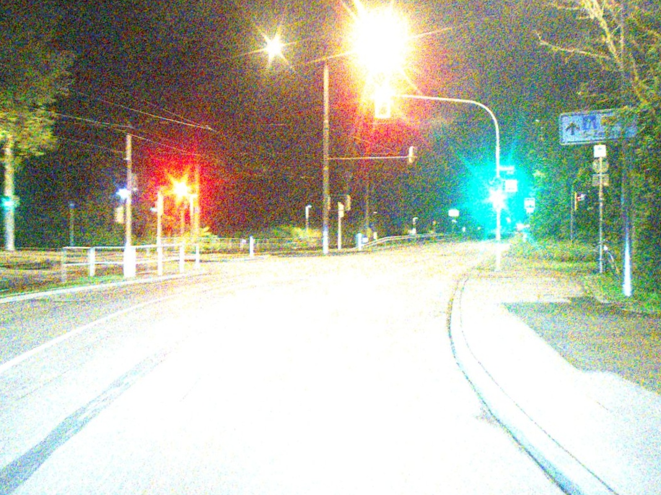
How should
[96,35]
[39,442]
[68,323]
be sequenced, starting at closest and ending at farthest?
1. [39,442]
2. [68,323]
3. [96,35]

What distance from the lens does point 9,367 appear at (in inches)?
424

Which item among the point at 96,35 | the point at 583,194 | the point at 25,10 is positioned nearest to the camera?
the point at 25,10

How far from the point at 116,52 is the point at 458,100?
39.3 meters

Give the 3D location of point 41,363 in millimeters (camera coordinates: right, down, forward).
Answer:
(-3224, 1240, 11057)

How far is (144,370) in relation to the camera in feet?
34.8

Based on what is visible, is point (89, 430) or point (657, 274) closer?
point (89, 430)

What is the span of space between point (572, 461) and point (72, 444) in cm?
345

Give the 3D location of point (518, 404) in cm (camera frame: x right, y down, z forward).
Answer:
(159, 127, 858)

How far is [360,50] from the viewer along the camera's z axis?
57.1 m

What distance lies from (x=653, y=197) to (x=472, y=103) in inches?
568

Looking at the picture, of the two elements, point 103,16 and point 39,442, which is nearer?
point 39,442

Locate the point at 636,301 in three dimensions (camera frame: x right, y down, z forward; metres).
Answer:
(5.75, 0.97, 19.16)

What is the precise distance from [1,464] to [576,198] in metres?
46.2

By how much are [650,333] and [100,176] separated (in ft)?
193

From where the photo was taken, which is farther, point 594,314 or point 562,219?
point 562,219

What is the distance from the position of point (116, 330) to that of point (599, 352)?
22.8 ft

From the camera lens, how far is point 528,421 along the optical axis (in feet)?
25.8

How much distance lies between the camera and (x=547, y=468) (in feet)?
22.0

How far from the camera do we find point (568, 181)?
184 ft

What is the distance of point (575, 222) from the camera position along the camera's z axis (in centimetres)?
5675

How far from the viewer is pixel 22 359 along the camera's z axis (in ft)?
37.4

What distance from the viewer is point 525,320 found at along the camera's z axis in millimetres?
16122
